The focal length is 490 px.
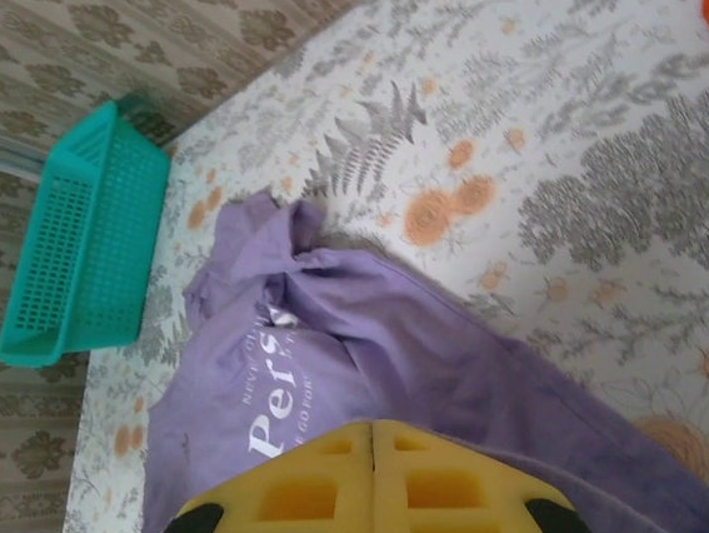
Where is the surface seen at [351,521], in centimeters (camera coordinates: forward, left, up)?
(6.1, 0.0, -3.2)

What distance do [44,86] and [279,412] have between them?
58.0 centimetres

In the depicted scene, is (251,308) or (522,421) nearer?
(522,421)

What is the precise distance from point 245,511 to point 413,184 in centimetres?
36.2

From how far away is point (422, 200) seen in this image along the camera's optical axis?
394 millimetres

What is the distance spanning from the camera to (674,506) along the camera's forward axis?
235mm

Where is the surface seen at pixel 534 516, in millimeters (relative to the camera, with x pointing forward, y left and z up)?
(61, -23, -31)

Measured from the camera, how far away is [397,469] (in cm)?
7.4

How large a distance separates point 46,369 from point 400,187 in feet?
2.275

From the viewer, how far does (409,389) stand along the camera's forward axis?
345 mm

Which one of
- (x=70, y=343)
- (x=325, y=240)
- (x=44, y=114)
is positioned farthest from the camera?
(x=44, y=114)

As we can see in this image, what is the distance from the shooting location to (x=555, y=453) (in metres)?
0.277

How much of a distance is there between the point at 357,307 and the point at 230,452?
204mm

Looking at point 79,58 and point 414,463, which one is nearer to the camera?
point 414,463

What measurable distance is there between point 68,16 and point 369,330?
0.522 metres

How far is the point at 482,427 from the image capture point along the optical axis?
30.6 centimetres

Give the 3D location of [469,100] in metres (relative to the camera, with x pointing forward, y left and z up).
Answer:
(0.386, -0.092, 0.133)

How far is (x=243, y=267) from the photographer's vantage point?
0.456 metres

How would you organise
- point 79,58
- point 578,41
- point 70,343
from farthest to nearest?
point 79,58 → point 70,343 → point 578,41

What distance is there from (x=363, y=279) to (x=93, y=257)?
38.6 cm

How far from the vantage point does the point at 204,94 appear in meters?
0.704

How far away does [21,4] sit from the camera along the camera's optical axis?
0.553 m

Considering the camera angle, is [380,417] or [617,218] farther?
[380,417]
